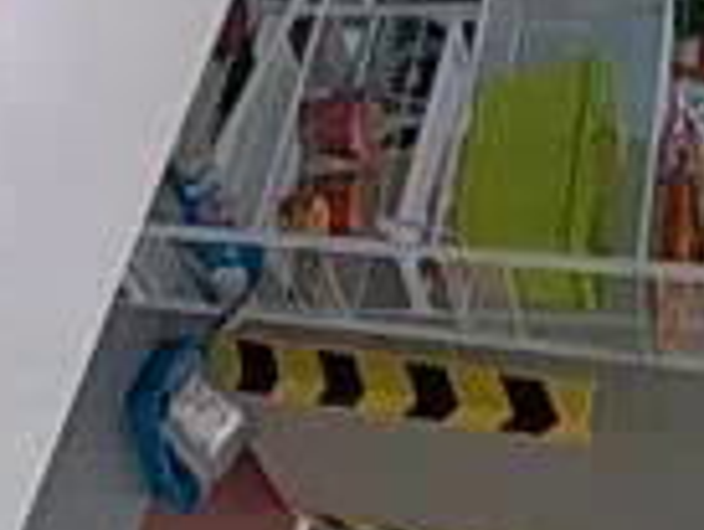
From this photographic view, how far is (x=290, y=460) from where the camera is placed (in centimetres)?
277.2

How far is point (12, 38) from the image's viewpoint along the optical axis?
1.287 feet

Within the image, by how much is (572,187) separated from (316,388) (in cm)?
89.3

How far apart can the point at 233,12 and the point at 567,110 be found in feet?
2.227

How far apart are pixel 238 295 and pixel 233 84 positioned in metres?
0.553

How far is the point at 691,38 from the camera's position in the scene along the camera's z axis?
6.348ft

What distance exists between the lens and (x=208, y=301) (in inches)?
75.47

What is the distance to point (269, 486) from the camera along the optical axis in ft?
9.504

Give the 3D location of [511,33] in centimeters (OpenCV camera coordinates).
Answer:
(27.3, -41.5, 206.9)

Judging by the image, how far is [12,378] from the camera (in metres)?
0.408

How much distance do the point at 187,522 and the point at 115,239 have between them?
2079 millimetres

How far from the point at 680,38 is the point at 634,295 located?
1.438 feet

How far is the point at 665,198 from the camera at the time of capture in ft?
5.463

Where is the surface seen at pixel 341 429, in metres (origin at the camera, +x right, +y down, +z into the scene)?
(-0.035, 0.367, 2.555)

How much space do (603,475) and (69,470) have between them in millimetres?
1098

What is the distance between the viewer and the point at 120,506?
7.033 feet

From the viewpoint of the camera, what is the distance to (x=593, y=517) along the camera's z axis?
8.434ft

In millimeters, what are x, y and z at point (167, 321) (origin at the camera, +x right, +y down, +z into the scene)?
(-380, 115, 2249)
